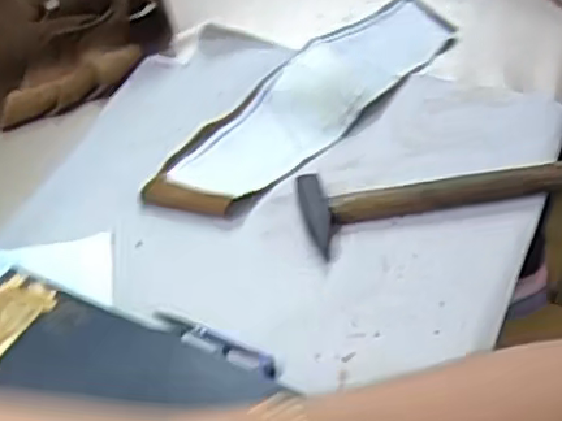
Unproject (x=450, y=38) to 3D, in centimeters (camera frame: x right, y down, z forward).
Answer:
(15.8, -15.5, 75.9)

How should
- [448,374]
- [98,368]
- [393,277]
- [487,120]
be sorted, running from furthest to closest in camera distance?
[487,120] → [393,277] → [98,368] → [448,374]

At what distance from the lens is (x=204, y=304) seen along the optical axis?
21.72 inches

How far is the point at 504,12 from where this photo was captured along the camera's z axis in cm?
78.8

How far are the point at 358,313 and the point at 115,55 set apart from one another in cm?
34.9

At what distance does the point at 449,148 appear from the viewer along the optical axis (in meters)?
0.675

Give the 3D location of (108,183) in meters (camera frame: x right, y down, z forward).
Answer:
(-0.143, -0.019, 0.669)

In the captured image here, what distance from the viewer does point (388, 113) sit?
0.689 metres

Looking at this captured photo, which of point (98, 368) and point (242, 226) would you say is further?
point (242, 226)

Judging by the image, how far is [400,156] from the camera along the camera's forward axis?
0.667 m

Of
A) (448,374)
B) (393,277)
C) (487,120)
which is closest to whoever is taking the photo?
(448,374)

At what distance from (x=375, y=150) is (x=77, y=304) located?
0.906 feet

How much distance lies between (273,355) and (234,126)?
0.224m

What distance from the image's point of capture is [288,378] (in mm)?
506

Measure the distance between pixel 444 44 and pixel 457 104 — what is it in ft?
0.277

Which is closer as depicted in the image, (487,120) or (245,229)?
(245,229)

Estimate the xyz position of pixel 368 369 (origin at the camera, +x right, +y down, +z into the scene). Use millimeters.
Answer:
(58, 106, 511)

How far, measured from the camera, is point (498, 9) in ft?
2.605

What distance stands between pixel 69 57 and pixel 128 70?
0.054 meters

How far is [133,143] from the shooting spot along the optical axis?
688mm

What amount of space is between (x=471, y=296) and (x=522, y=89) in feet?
0.794

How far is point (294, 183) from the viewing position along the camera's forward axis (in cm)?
63.1

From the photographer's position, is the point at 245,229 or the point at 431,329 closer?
the point at 431,329
